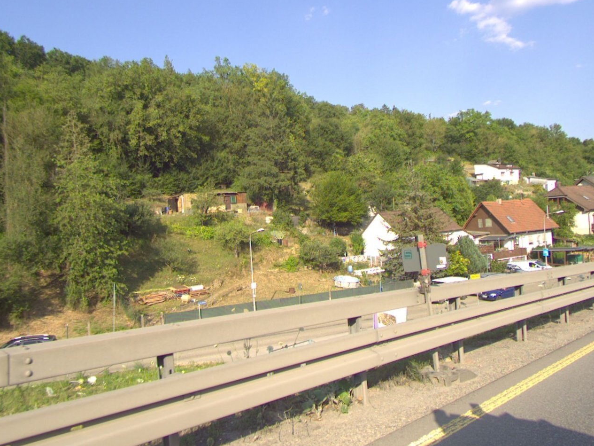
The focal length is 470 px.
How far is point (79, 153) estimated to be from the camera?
1556 inches

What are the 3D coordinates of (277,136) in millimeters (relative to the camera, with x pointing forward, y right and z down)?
(78776, -3352, -13930)

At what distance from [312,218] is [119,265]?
110 ft

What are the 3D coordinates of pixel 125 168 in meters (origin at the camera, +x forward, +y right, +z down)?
(61.76, -23.51, -7.23)

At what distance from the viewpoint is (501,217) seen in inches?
2704

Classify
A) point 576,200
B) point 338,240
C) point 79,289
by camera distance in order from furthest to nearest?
point 576,200, point 338,240, point 79,289

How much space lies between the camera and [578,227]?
7782 cm

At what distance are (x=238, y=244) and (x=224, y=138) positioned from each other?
23.4m

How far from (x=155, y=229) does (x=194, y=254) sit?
23.1ft

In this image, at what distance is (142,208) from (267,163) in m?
19.5

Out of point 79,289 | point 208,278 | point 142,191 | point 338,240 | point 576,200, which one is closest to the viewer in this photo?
point 79,289

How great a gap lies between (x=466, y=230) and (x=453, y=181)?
1190 cm

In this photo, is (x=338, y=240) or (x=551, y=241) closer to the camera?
(x=338, y=240)

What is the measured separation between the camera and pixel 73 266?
34028 mm

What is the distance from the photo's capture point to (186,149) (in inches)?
2733

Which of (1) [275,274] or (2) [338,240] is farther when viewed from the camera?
(2) [338,240]

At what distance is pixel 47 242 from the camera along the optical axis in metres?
33.8

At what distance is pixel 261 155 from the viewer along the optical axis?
65464 mm

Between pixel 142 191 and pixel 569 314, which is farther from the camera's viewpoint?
pixel 142 191

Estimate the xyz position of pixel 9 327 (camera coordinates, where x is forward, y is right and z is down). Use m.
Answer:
(31.00, -20.34, 7.09)

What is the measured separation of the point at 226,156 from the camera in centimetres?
7529

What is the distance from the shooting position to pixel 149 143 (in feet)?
212

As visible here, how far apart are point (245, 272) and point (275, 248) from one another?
25.0 feet
